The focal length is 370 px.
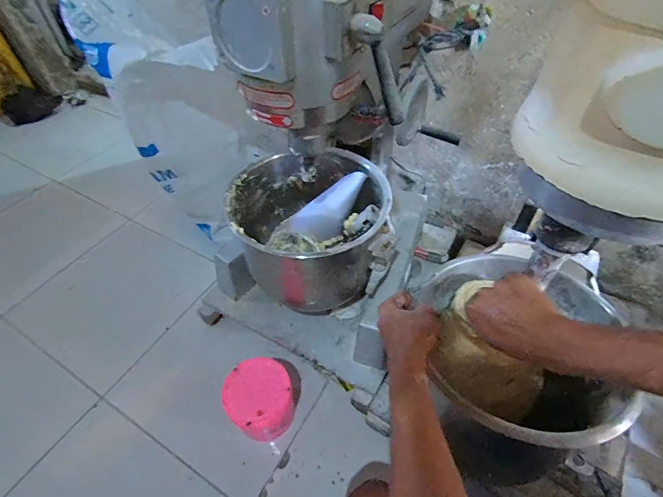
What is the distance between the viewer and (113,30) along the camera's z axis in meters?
0.69

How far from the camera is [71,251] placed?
1124mm

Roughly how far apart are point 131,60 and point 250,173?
10.76 inches

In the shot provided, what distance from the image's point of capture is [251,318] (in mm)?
832

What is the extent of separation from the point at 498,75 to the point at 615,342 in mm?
571

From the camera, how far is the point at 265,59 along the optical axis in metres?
0.41

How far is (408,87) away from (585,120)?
39.9 cm

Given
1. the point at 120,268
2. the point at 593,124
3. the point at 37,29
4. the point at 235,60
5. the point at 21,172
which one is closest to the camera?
the point at 593,124

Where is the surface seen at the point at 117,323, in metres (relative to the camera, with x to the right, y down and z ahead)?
(-0.607, 0.212, 1.060)

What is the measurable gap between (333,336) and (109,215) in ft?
2.85

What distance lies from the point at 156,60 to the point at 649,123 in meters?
0.68

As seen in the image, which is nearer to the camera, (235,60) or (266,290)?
(235,60)

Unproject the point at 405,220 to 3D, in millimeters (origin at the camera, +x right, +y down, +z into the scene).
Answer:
(167, -64, 841)

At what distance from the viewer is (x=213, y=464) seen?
0.71 m

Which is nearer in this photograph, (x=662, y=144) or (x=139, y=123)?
(x=662, y=144)

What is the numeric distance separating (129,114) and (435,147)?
66.8 centimetres

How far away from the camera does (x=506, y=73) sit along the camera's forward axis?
0.71m

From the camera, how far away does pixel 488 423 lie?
1.299ft

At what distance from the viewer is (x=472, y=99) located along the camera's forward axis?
30.57 inches

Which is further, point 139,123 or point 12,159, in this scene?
point 12,159

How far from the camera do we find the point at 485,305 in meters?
0.42

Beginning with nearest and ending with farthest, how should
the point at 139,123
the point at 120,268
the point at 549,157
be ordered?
the point at 549,157
the point at 139,123
the point at 120,268

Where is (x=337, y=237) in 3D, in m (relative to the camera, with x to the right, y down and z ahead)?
(0.010, -0.021, 0.700)
